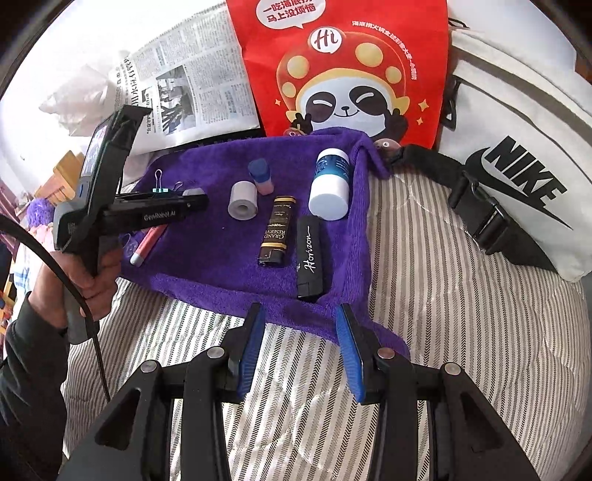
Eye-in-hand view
Please compute the straight-line distance between point (410, 93) and the black lighter at (310, 255). Give it in centimetres. Just the number.
Answer:
20.4
I need to know which is nearer the camera, point (181, 158) or the black lighter at (310, 255).
Answer:
black lighter at (310, 255)
between point (314, 148) and point (398, 103) which is further from camera
Answer:
point (314, 148)
I'd like the distance from the camera to point (302, 76). Give it in centimetres. Just the number.
Answer:
19.9
I'd like the distance from the camera to point (379, 252). Give it in centimetres. Just the number.
Answer:
19.2
Tell me the distance from the viewpoint to point (164, 214). Give it in centimetres. Just the number.
Answer:
16.9
Find the distance between point (410, 93) and the camera. Give it in centimetres. Just the number.
Answer:
17.9
